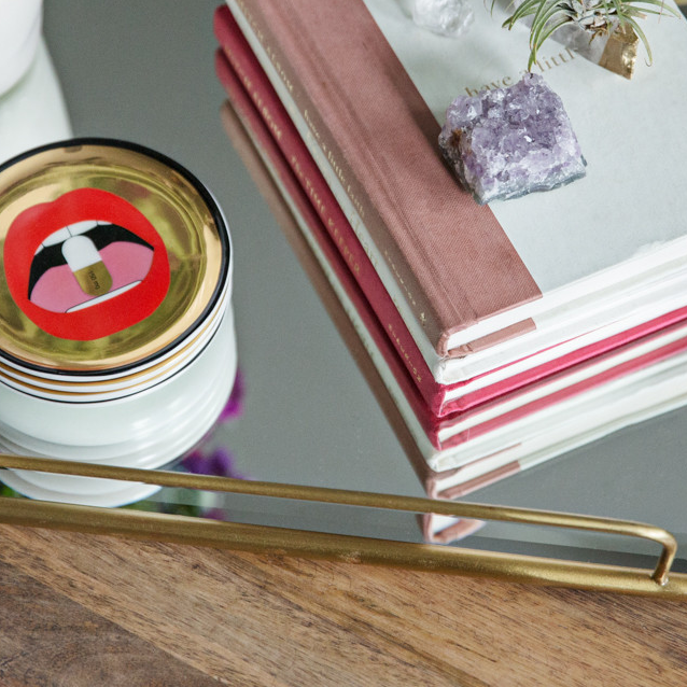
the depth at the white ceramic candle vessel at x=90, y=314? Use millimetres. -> 741
